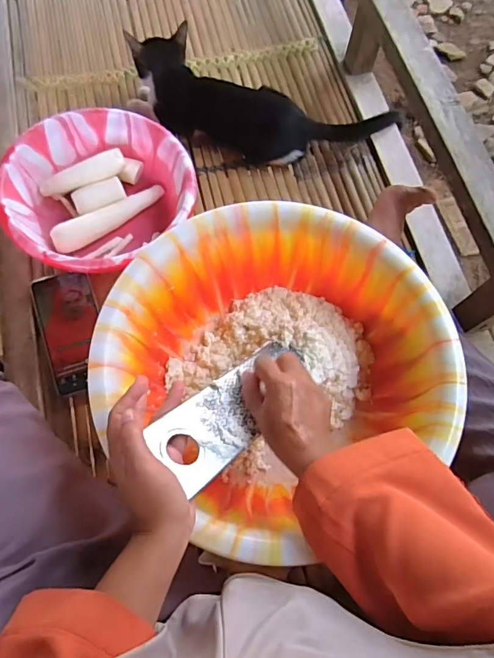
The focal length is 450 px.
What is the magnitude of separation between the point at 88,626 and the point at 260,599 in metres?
0.131

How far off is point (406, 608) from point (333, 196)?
1.880ft

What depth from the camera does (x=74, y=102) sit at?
762 mm

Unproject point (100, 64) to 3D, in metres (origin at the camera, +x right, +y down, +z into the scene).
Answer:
(-0.259, -0.468, 0.795)

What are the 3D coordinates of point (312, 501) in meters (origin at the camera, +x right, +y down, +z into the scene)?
(0.056, 0.148, 0.385)

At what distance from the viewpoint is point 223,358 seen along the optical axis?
58.6 centimetres

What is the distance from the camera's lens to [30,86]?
759 millimetres

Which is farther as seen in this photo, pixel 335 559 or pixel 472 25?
pixel 472 25

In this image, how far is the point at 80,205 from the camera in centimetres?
65.2

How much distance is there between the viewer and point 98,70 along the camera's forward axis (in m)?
0.790

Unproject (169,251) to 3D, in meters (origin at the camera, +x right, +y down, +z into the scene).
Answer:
(-0.089, -0.090, 0.520)

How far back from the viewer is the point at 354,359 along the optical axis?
576 millimetres

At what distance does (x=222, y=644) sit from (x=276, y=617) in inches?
2.07

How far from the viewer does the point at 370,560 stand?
35.6 centimetres

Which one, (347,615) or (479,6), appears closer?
(347,615)

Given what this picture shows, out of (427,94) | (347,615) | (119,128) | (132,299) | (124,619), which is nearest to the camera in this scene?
(124,619)

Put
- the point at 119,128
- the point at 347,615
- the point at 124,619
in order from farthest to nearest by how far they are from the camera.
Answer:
the point at 119,128, the point at 347,615, the point at 124,619

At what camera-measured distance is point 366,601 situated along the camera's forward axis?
35.2 centimetres

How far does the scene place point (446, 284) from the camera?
0.645 metres

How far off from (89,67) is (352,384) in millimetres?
706

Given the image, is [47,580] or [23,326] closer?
[47,580]

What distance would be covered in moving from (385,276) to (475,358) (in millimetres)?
136

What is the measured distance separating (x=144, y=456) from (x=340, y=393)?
290mm
